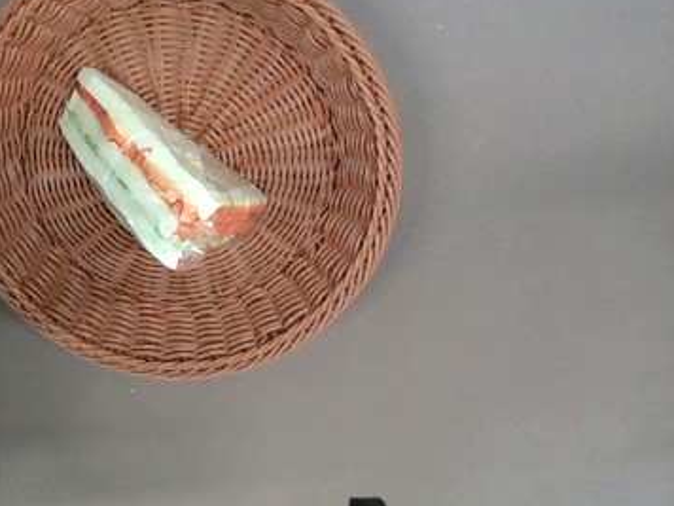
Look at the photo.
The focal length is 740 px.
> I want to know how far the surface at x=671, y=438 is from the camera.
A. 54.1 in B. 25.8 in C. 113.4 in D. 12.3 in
B
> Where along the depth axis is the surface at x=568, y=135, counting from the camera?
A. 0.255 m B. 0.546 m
B
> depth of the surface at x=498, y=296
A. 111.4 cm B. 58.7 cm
B
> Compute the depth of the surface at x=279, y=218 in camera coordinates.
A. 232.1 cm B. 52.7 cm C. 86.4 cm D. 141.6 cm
B
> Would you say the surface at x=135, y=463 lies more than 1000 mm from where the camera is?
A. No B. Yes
A
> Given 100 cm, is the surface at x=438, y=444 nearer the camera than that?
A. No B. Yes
B
